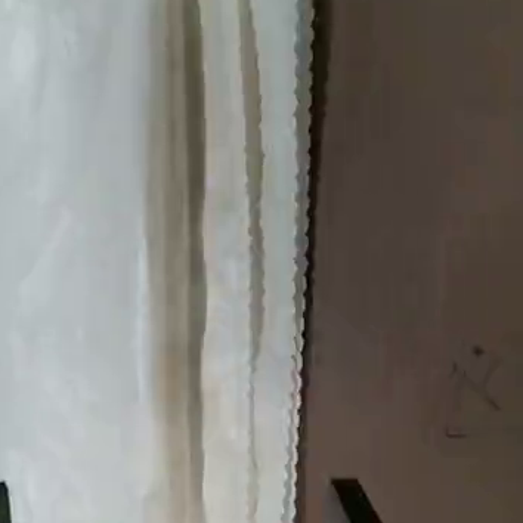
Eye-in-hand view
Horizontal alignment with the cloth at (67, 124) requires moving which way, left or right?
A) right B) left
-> B) left
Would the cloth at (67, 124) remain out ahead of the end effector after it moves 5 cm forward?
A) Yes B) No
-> A) Yes
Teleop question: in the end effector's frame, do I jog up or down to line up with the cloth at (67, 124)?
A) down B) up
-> B) up
